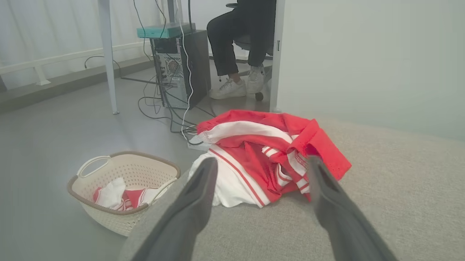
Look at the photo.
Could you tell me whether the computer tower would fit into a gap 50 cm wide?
Yes.
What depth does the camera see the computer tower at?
121 cm.
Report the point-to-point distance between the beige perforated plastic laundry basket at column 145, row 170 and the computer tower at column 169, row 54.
72 cm.
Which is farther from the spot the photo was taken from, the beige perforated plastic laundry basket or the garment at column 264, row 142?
The beige perforated plastic laundry basket.
